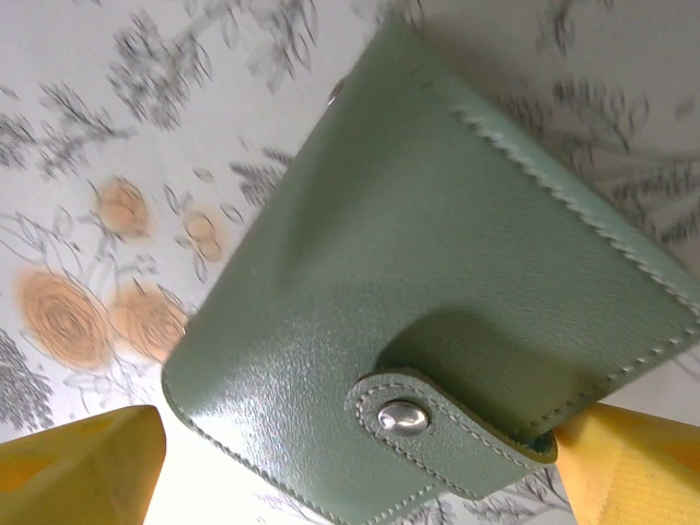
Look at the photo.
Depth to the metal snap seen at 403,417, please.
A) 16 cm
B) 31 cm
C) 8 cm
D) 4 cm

C) 8 cm

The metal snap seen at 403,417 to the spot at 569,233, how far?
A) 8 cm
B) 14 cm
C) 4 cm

C) 4 cm

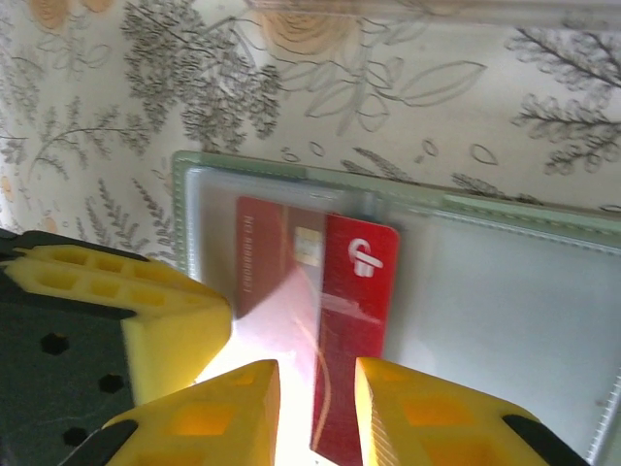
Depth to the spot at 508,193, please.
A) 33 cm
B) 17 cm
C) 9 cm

C) 9 cm

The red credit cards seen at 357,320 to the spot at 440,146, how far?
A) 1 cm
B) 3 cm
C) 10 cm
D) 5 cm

D) 5 cm

